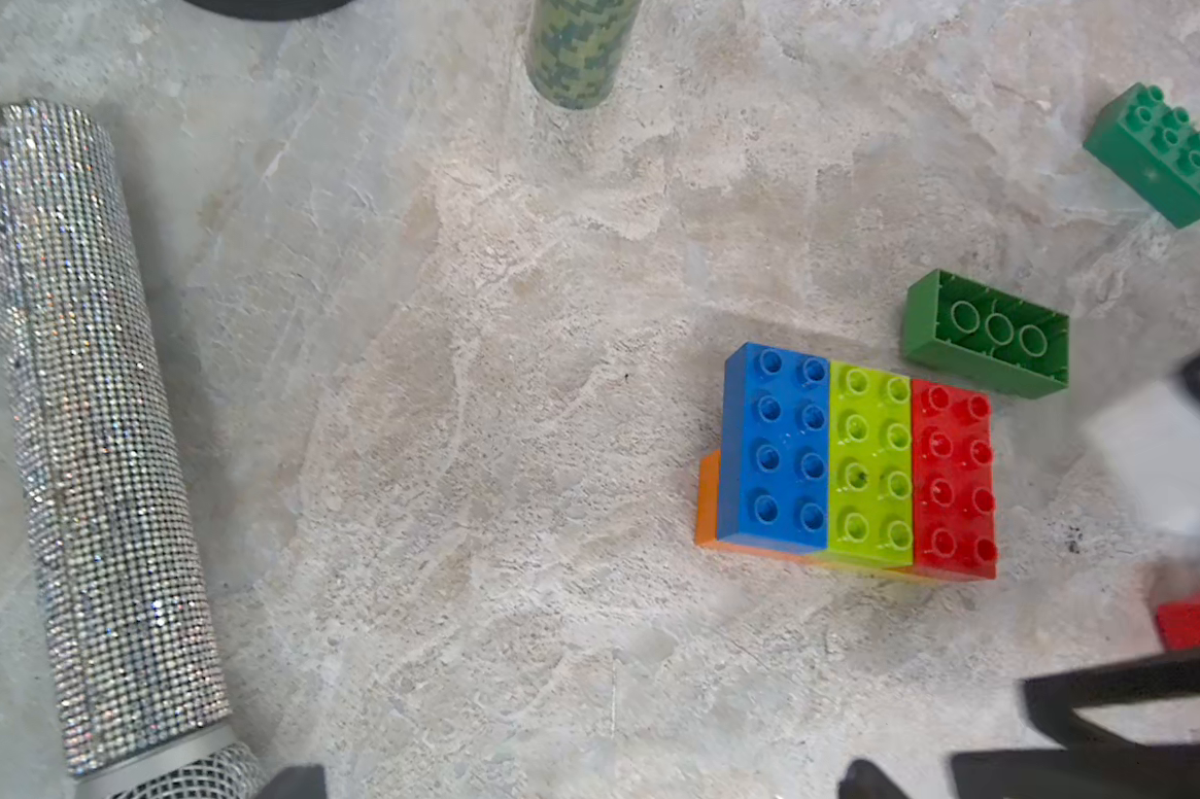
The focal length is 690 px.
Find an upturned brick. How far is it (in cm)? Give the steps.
Location: (990, 335)
Opposite edges: (903, 309), (1069, 367)
Apparent span = √((1069 − 903)² + (367 − 309)²) = 176 px
Actual span ≈ 7.0 cm
Distance = focal length × actual span ÷ apparent span = 690 × 7.0 ÷ 176 = 27.4 cm
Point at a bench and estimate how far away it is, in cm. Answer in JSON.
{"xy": [527, 655], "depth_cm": 23.1}
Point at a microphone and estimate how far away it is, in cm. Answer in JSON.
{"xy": [100, 430], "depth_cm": 19.0}
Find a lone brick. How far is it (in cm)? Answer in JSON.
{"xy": [1161, 154], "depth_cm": 32.9}
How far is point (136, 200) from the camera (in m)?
0.24
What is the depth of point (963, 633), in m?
0.27
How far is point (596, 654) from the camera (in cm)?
23.5
